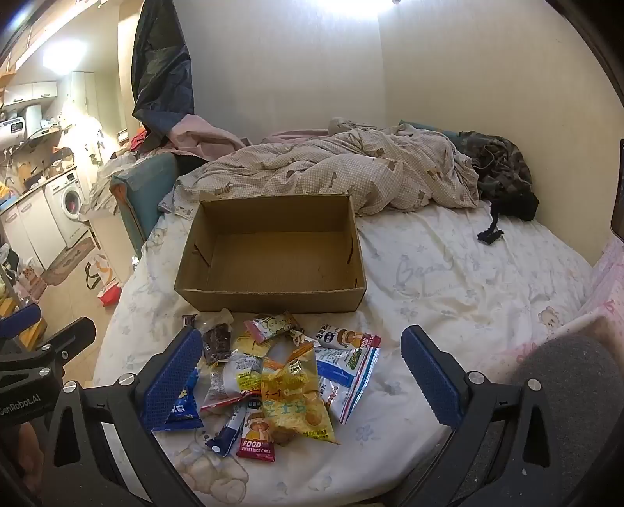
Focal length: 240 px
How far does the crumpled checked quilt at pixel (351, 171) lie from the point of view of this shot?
Close to 60.4 cm.
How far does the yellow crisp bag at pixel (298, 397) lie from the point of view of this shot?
Close to 20.3 cm.
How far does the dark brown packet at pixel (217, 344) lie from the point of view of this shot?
Close to 30.4 cm.
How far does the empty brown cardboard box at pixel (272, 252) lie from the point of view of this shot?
Close to 46.5 cm.
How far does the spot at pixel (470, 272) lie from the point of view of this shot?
Close to 39.6 cm.
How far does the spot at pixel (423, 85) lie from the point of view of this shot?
Close to 110.0 cm.
